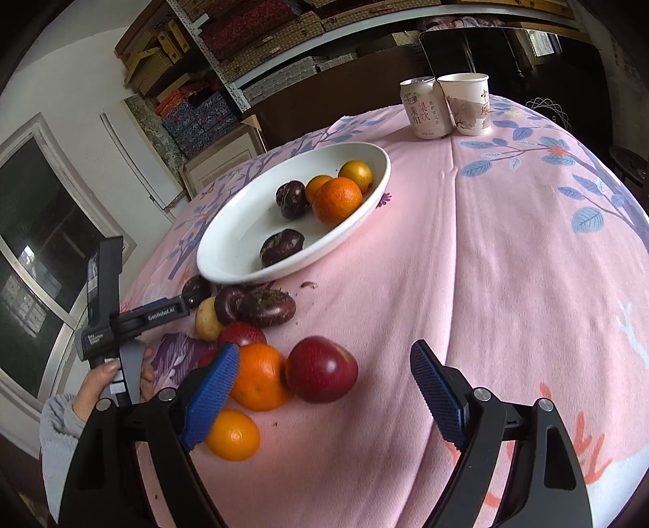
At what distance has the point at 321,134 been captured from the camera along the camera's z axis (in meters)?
0.483

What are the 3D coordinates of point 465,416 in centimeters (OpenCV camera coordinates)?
(4.4, 4.4, 6.1)

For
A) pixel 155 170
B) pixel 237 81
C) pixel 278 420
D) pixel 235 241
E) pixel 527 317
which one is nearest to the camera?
pixel 527 317

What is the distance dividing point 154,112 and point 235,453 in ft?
6.174

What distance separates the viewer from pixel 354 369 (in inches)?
5.18

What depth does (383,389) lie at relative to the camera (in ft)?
0.426

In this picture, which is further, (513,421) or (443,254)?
(443,254)

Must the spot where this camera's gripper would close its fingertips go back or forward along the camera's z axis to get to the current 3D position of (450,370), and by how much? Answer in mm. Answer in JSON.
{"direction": "back", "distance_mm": 47}

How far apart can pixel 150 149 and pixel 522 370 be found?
1797 mm

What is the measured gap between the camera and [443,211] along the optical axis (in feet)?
0.647

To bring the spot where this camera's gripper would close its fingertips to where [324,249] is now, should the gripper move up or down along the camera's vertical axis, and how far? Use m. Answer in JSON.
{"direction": "up", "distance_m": 0.058}

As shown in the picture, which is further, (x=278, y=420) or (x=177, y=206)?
(x=177, y=206)

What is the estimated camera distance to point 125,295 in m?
0.429

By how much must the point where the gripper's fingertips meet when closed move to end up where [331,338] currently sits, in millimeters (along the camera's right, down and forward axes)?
(2, 6, 42)

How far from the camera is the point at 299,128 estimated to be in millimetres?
1047

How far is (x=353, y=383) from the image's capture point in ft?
0.431

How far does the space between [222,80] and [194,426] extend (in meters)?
1.424

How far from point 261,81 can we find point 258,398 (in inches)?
52.82

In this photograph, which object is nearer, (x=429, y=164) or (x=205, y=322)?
(x=205, y=322)

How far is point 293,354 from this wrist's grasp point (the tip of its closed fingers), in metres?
0.020

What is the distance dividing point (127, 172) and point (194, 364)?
1.473 metres

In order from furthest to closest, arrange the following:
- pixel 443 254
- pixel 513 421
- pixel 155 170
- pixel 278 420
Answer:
pixel 155 170, pixel 443 254, pixel 278 420, pixel 513 421

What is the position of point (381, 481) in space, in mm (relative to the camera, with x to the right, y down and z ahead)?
(28, 104, 94)

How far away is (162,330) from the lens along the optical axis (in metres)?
0.282

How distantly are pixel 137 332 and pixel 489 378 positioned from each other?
269 millimetres

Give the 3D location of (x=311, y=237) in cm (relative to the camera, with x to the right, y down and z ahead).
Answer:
(-1.4, -3.9, 24.3)

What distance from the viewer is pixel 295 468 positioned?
0.382 ft
